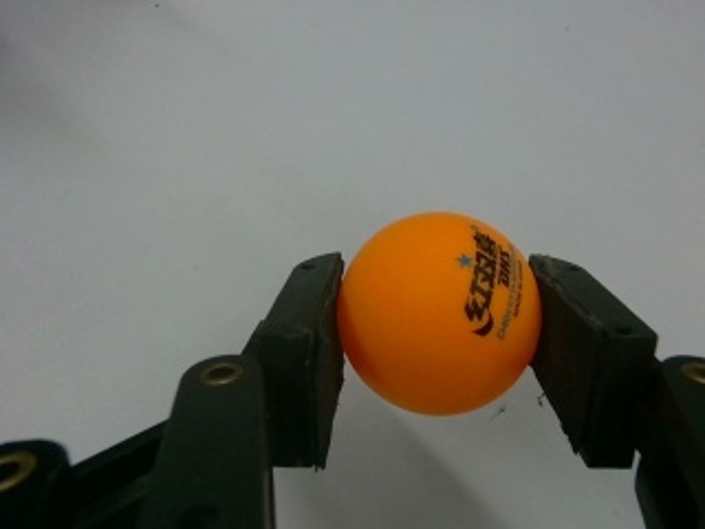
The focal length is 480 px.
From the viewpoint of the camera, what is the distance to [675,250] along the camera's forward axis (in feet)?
0.58

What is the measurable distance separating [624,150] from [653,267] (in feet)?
0.20

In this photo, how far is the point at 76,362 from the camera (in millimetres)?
158

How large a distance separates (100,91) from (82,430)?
147 mm

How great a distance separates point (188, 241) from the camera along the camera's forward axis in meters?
0.18

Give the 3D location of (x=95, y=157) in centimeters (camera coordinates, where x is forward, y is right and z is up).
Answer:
(20.0, -10.2, 4.3)

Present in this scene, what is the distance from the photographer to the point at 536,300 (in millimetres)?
77

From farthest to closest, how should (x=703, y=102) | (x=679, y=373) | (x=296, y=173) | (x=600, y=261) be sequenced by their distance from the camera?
(x=703, y=102) > (x=296, y=173) > (x=600, y=261) > (x=679, y=373)

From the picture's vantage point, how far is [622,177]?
0.639ft

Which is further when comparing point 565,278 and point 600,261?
point 600,261

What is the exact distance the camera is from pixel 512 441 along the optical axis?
144 mm

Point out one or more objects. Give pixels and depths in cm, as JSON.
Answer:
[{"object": "orange ball", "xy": [437, 311], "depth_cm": 6.5}]

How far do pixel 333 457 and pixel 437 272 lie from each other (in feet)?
0.32

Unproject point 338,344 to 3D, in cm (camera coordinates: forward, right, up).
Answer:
(8.2, -0.2, -1.4)

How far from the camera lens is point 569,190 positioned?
0.19m

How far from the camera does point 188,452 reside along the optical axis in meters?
0.06

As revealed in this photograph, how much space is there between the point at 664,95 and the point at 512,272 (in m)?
0.21

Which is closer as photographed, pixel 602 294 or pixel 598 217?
pixel 602 294
